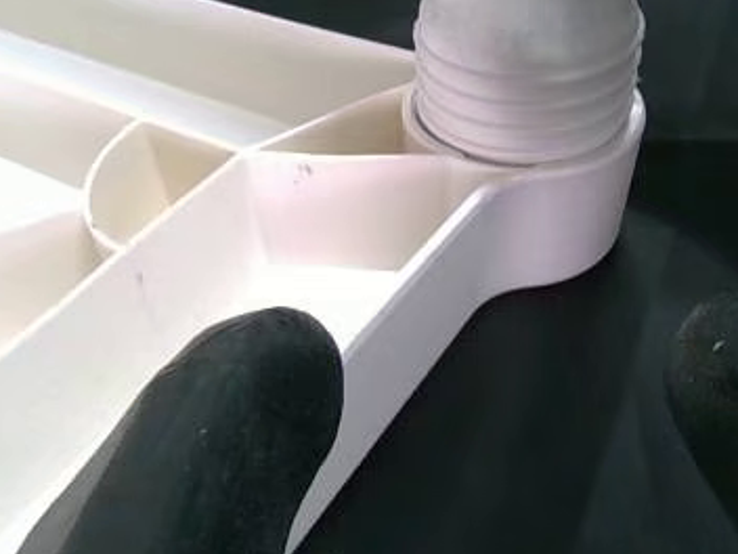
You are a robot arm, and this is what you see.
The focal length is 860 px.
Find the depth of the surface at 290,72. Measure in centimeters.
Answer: Roughly 24.0 cm.
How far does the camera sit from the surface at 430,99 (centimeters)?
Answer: Roughly 18.1 cm.
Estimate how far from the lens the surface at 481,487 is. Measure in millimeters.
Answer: Roughly 159 mm.
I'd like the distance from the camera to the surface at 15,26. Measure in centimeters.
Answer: Roughly 30.1 cm.
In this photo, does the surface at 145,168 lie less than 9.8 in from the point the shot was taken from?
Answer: Yep.
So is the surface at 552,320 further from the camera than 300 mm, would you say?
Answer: Nope.
